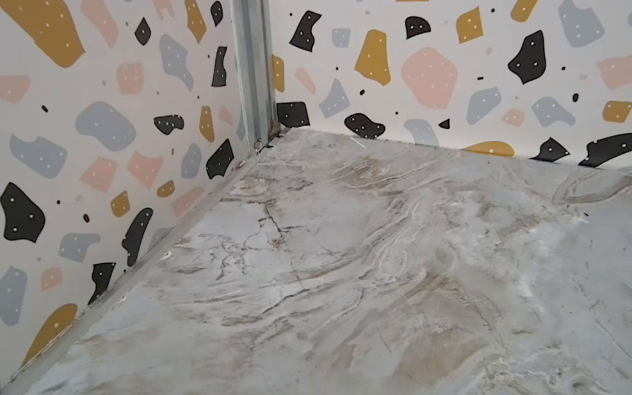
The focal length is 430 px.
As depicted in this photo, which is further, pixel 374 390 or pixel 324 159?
pixel 324 159

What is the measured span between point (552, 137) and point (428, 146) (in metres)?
0.123

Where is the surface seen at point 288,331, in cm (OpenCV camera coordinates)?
(-1.9, 8.3, 27.3)

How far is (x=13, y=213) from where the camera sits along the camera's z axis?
0.973 feet

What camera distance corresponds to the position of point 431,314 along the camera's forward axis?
0.931ft

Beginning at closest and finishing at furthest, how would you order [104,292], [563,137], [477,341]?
1. [477,341]
2. [104,292]
3. [563,137]

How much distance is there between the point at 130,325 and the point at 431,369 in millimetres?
196

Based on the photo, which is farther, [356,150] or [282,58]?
[282,58]

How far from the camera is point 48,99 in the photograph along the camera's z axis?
314mm

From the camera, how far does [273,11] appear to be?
0.522 meters

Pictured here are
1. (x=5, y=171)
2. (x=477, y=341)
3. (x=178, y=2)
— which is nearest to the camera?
(x=477, y=341)

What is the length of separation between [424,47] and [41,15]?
0.355 meters

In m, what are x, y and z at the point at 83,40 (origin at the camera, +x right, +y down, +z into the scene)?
(-0.183, -0.113, 0.335)

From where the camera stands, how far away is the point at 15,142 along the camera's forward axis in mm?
294

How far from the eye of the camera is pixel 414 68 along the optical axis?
0.496m

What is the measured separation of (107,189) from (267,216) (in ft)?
0.476

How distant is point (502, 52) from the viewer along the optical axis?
0.460 meters

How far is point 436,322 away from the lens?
10.95 inches

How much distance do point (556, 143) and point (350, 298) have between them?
1.012 feet

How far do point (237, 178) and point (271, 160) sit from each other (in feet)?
0.136

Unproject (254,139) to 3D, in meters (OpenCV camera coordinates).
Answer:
(-0.084, -0.067, 0.572)

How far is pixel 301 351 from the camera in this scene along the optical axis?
260mm

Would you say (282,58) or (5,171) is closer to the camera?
(5,171)
